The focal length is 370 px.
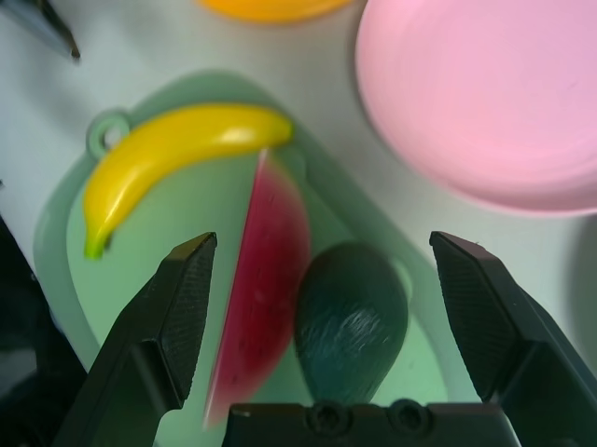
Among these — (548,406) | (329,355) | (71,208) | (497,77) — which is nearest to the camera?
(548,406)

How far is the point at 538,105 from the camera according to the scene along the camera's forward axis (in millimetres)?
208

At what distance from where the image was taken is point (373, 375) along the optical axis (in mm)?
167

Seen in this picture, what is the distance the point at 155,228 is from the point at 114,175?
0.147ft

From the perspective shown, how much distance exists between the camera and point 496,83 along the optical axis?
216mm

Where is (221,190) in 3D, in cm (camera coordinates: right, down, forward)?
(-4.9, -2.3, 25.2)

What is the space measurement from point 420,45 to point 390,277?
15.3 cm

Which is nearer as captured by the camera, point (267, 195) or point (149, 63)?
point (267, 195)

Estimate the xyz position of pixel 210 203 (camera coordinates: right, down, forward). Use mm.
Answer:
(-57, -14, 253)

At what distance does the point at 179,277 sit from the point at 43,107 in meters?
0.29

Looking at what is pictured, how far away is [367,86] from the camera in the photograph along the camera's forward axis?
8.80 inches

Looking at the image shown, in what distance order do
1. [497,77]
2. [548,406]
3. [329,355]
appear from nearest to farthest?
[548,406] < [329,355] < [497,77]

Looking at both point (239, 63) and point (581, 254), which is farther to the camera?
point (239, 63)

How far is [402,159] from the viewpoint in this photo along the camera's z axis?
0.23 meters

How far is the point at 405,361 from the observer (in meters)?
0.21

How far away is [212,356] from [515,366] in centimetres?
19.6

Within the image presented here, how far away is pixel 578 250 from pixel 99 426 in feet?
0.76

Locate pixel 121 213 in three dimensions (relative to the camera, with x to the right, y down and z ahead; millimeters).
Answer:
(-115, -6, 246)

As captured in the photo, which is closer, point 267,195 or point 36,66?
point 267,195

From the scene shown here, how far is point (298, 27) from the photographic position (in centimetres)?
25.9

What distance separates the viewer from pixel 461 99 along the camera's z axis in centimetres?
21.9

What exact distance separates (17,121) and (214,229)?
0.21 metres

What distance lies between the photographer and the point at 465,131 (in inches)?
8.46
